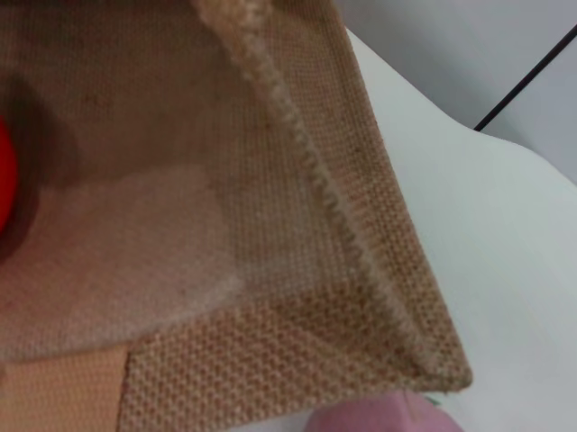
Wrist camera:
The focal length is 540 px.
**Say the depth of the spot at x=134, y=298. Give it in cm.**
15.7 cm

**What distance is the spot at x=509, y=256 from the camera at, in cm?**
27.2 cm

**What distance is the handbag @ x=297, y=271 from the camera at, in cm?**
14.1 cm

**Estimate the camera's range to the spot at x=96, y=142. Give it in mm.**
209 mm

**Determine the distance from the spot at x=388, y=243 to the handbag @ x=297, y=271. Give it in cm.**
2.5 cm

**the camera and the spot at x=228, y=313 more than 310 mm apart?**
no

